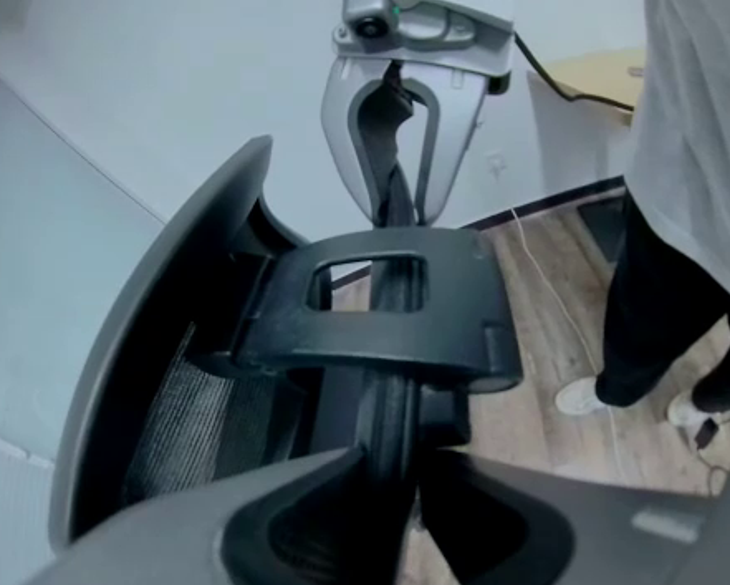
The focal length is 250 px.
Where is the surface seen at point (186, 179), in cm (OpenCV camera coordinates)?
(-95.5, -62.9, 116.8)

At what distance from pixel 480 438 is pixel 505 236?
41.78 inches

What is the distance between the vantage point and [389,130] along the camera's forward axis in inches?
7.22

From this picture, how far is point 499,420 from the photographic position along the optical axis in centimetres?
81.1

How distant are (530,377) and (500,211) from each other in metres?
0.931

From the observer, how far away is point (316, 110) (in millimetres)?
974

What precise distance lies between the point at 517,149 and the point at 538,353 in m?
0.970

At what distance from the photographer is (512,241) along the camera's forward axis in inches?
48.77

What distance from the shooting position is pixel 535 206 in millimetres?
1233

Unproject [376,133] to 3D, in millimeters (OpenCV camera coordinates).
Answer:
(7, -116, 170)

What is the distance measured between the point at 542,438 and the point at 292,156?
159.5cm

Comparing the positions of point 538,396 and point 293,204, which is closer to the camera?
point 538,396

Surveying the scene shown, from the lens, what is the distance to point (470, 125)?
13.1cm

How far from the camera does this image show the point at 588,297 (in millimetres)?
863

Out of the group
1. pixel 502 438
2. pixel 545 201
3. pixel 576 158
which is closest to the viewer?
pixel 502 438

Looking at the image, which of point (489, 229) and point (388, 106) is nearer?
point (388, 106)

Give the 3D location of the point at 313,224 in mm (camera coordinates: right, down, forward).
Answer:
(-291, -389, 1412)

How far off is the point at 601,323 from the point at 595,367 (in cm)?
19.3

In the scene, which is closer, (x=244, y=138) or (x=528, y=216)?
(x=244, y=138)

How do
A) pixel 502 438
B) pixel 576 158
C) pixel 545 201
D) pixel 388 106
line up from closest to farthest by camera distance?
pixel 388 106 < pixel 502 438 < pixel 576 158 < pixel 545 201

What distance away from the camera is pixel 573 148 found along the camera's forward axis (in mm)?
970

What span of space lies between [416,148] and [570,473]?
58.44 inches

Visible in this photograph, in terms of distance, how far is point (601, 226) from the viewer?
3.170 feet
